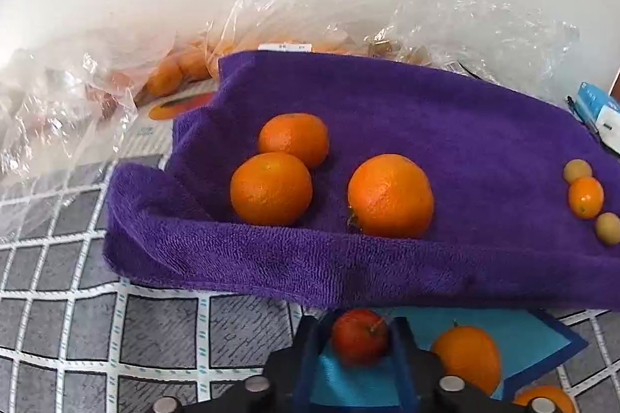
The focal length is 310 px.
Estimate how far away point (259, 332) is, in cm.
12.1
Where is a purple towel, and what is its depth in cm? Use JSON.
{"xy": [408, 261], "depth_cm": 11.3}
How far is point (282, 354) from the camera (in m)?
0.09
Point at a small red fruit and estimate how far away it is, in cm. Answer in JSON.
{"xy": [359, 334], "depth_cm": 10.9}
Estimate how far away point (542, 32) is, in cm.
24.4
